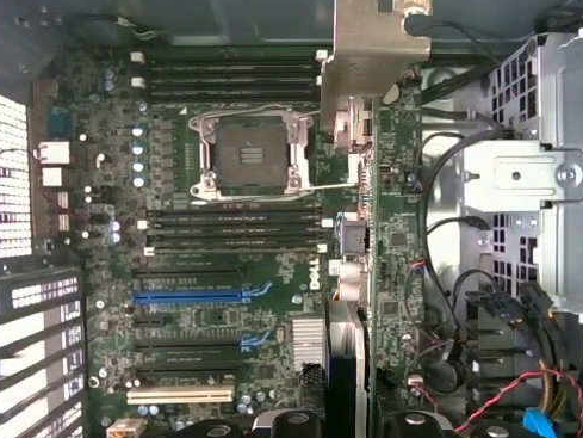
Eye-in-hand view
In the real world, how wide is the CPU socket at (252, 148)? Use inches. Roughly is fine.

I'd estimate 3 inches.

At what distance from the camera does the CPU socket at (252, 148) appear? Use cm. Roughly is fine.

I'd say 39 centimeters.

